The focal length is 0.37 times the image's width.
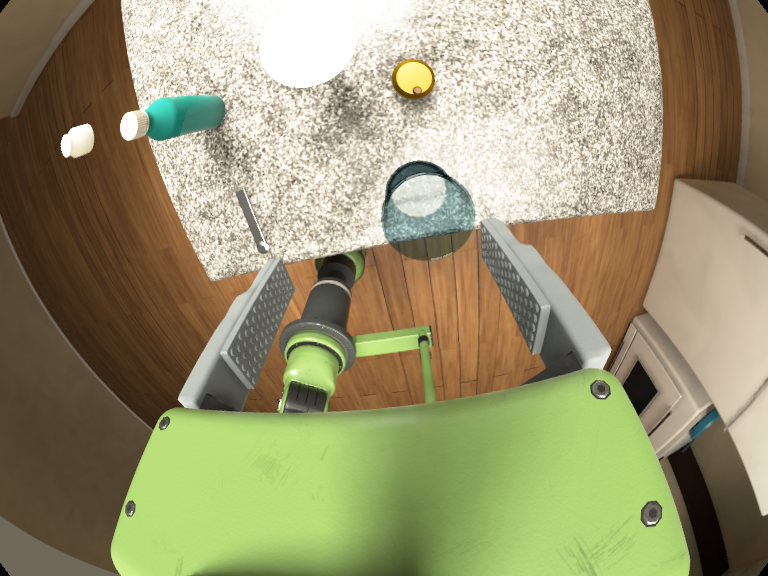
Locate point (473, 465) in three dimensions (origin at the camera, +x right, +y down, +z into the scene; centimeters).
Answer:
(1.3, 2.6, 3.5)

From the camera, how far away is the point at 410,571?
0.024 metres

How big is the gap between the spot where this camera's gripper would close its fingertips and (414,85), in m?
0.279

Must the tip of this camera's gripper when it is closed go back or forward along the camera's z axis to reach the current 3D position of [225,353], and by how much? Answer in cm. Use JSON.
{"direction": "back", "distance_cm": 5.6}

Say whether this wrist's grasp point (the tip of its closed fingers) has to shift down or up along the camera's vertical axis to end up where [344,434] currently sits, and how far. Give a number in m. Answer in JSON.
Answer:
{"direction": "down", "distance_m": 0.041}

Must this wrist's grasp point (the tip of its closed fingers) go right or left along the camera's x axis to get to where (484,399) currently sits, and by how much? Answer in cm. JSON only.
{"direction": "right", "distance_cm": 1.9}

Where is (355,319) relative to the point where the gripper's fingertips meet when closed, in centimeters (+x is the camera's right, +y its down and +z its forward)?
(-17.7, 21.4, 163.0)

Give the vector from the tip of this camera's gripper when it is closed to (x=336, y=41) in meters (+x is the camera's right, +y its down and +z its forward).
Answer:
(-0.042, -0.208, 0.042)

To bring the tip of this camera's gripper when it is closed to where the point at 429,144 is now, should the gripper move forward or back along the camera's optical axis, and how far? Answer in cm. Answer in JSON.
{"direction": "forward", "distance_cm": 22.2}

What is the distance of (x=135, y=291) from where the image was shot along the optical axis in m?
1.685

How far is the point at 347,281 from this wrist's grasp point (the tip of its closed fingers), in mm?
684

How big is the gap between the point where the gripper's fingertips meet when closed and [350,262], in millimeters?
688

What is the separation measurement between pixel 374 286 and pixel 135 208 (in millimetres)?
1672

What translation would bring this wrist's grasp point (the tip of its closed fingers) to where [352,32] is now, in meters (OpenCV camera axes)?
(-0.027, -0.214, 0.037)

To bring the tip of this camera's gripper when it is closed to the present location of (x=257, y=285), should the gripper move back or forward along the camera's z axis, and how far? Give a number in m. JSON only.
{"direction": "back", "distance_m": 0.021}

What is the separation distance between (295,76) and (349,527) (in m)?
0.302

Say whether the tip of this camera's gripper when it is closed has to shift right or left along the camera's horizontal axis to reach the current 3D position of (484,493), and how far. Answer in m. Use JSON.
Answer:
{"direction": "right", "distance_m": 0.016}

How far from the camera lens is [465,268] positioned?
1.550 m

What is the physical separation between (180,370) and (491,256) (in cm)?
307.0

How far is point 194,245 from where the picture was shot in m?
0.459
